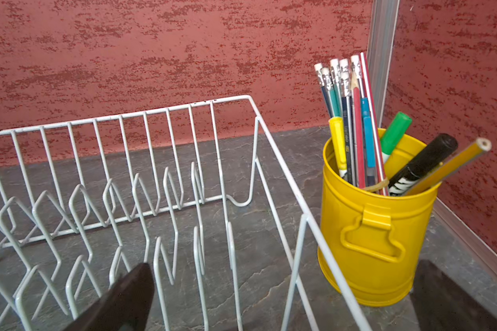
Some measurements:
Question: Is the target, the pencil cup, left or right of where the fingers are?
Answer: right

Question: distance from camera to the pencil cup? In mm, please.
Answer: 186 mm

